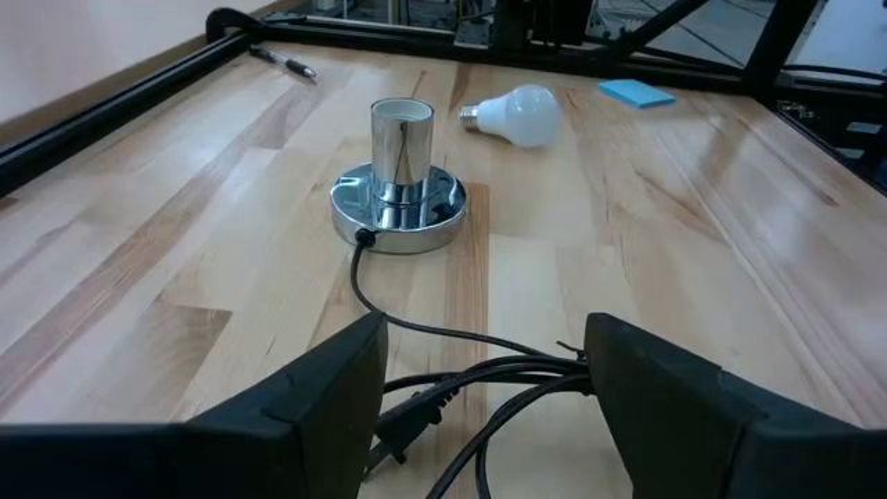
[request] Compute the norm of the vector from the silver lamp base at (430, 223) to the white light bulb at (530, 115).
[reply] 18.0 centimetres
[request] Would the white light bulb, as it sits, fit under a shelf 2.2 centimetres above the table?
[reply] no
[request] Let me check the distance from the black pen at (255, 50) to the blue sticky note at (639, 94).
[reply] 50.9 centimetres
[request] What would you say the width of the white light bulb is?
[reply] 4.4 centimetres
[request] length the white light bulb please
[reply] 10.0 centimetres
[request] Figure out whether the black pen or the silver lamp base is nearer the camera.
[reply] the silver lamp base
